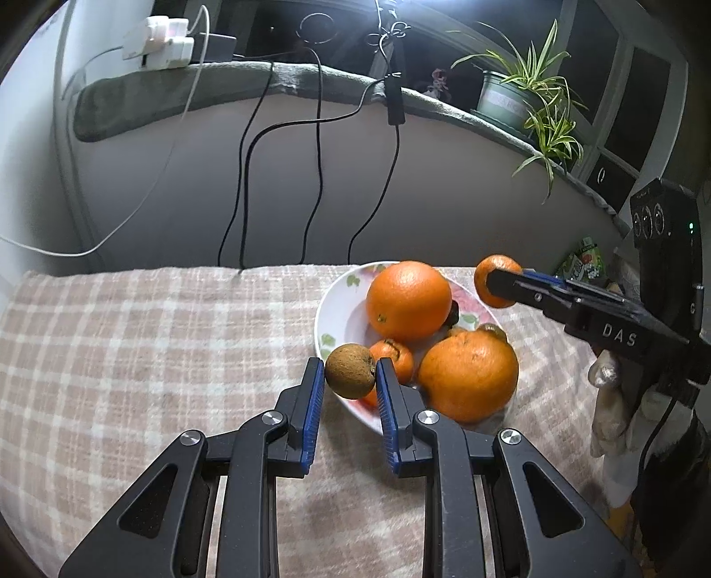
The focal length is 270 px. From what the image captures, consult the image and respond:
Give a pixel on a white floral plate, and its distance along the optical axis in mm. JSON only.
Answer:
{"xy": [337, 293], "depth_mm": 222}

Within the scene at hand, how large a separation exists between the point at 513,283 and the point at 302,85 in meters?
0.302

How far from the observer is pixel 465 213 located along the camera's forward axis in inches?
17.93

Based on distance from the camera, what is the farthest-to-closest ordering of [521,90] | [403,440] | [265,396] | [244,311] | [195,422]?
1. [521,90]
2. [244,311]
3. [265,396]
4. [195,422]
5. [403,440]

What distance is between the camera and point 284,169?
0.333 metres

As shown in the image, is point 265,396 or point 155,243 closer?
point 265,396

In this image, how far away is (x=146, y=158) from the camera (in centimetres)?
25.2

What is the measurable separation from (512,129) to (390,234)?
1.063ft

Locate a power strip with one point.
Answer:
(160, 42)

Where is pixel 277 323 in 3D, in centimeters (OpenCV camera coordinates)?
(-6.2, 2.3, 22.4)

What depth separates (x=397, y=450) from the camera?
0.230 feet

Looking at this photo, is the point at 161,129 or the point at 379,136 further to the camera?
the point at 379,136

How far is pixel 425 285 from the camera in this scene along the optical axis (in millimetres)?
199

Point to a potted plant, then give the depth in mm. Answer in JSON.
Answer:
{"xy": [528, 98], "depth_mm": 320}

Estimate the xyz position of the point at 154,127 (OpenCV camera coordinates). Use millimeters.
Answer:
(-246, -212, 228)

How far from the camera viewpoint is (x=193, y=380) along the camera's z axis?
16.9 cm

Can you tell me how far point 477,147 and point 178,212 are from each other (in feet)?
1.537

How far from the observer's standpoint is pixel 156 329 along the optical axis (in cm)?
18.4

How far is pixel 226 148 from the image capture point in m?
0.285

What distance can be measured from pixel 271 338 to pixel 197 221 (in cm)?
25.4

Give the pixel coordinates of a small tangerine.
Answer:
[393,355]

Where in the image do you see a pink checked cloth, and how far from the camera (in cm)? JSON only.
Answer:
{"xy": [155, 334], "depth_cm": 18.1}

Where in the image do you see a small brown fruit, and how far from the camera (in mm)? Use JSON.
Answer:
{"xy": [349, 371], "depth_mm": 114}
